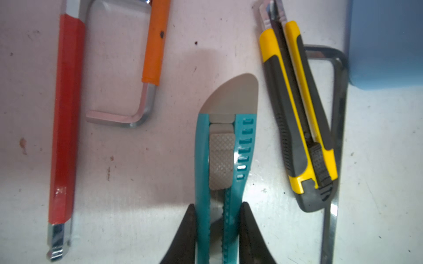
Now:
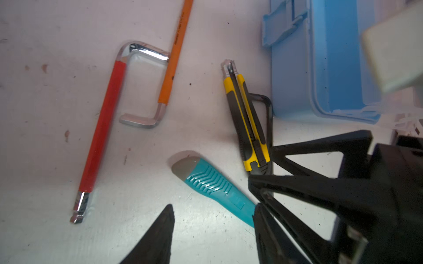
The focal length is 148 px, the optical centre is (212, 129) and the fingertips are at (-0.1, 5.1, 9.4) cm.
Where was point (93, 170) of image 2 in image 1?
[65, 192]
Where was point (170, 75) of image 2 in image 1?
[157, 30]
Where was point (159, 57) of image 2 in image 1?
[136, 2]
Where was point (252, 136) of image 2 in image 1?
[308, 137]
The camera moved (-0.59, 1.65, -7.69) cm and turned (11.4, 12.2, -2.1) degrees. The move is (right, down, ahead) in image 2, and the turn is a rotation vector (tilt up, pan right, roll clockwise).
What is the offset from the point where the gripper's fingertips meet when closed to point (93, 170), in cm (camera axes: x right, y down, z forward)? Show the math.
Match in image 1: (65, 192)
Lens distortion: small
Corrected for the turn = (65, 192) rotated by (-11.4, -12.2, 2.1) degrees = (-52, 251)
Disparity in x = -52 - 93 = -145 px
Pixels from centre = -52 - 212 = -264 px
Depth = (focal length · move right - pixels from centre · move ahead) / disparity = (148 · (-0.59) - (-264) · (-7.69)) / (-145) = (-87.32 - 2030.16) / (-145) = -2117.48 / (-145) = 14.6 cm
Right of the camera ≈ -11.8 cm
Down from the camera ≈ 3.8 cm
Offset = (right, down, depth) - fingertips = (-11.8, 3.8, 14.6) - (-0.1, 5.1, 9.4) = (-11.7, -1.3, 5.2) cm
Would the fingertips close on that exact spot? no
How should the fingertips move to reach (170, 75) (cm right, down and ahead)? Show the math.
Match in image 1: (157, 30)
Lens distortion: small
Corrected for the turn = (157, 30) rotated by (-11.4, -12.2, 2.1) degrees = (129, 58)
Disparity in x = 129 - 170 = -41 px
Pixels from centre = 129 - 212 = -83 px
Depth = (focal length · move right - pixels from centre · move ahead) / disparity = (148 · (-0.59) - (-83) · (-7.69)) / (-41) = (-87.32 - 638.27) / (-41) = -725.59 / (-41) = 17.7 cm
Right of the camera ≈ -5.1 cm
Down from the camera ≈ -6.1 cm
Offset = (right, down, depth) - fingertips = (-5.1, -6.1, 17.7) - (-0.1, 5.1, 9.4) = (-5.0, -11.2, 8.3) cm
Would the fingertips close on that exact spot? no
